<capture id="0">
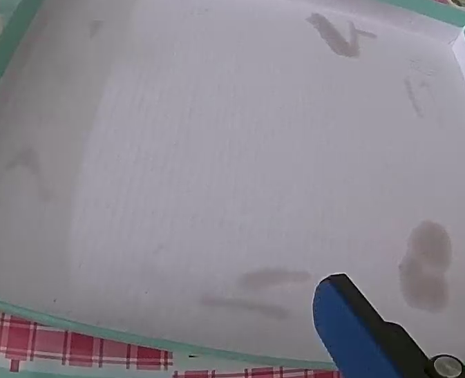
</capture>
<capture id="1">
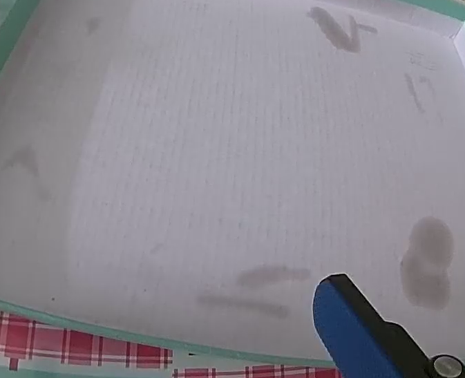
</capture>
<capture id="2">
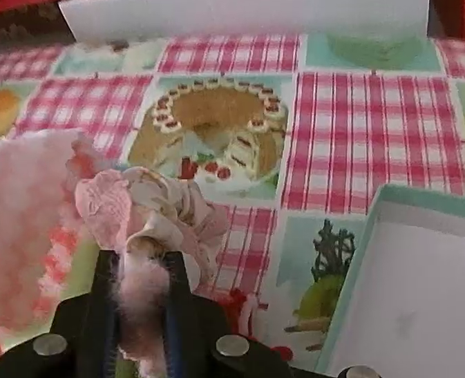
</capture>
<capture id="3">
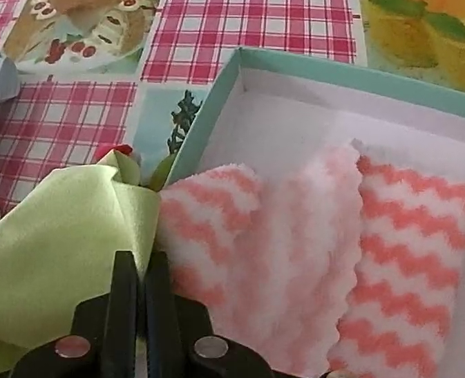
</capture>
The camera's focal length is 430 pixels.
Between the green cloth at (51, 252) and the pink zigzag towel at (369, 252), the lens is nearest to the green cloth.
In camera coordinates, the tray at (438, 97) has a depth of 18.2 centimetres.
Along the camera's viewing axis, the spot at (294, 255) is 15.4 centimetres out.
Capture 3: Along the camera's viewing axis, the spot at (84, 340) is 8.0 centimetres out.
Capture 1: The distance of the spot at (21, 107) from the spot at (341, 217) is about 16.1 centimetres.
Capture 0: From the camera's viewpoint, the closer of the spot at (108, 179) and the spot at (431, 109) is the spot at (108, 179).
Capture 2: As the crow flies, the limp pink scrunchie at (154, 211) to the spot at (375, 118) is 21.2 centimetres.
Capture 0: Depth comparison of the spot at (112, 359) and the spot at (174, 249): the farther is the spot at (174, 249).
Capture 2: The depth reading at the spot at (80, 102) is 34.9 centimetres.
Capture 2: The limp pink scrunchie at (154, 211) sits 12.3 centimetres from the camera.
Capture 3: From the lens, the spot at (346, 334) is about 15.1 centimetres away.
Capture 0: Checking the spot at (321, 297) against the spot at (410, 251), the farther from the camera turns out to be the spot at (410, 251).
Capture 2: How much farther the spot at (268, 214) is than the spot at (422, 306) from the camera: 5.5 centimetres.
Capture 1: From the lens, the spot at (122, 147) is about 18.6 centimetres away.
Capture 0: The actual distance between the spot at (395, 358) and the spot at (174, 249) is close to 11.0 centimetres.
